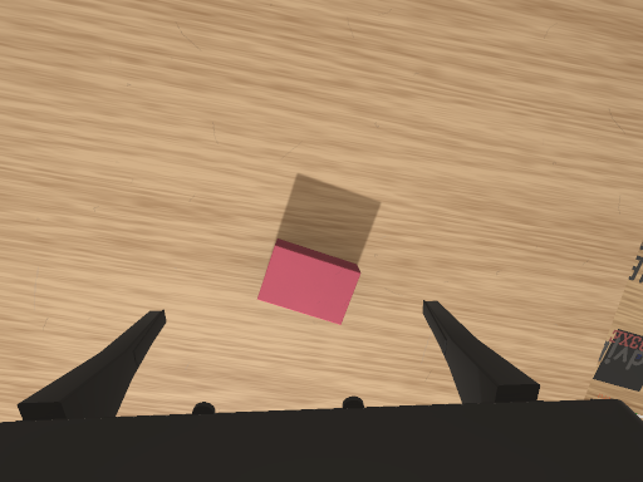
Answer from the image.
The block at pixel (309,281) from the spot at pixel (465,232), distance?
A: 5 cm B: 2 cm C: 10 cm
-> C: 10 cm
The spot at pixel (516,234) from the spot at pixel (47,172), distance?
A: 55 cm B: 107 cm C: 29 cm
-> C: 29 cm
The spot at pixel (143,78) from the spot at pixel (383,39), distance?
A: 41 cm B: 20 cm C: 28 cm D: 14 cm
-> D: 14 cm
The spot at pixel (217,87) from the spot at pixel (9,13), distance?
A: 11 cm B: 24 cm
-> A: 11 cm
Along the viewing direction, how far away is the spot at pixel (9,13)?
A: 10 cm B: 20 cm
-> B: 20 cm
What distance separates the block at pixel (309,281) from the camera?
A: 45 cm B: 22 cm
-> B: 22 cm
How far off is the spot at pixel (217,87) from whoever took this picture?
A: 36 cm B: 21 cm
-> B: 21 cm
